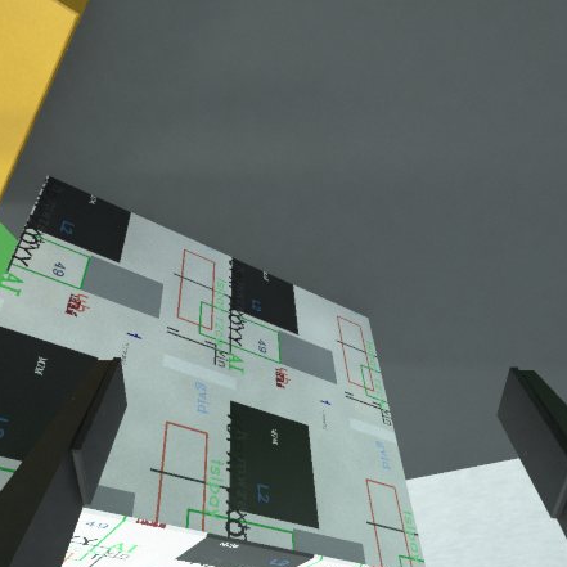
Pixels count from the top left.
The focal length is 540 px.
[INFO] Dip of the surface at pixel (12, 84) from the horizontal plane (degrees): 0
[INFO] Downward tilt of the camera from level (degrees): 45
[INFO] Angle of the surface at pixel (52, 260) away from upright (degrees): 0
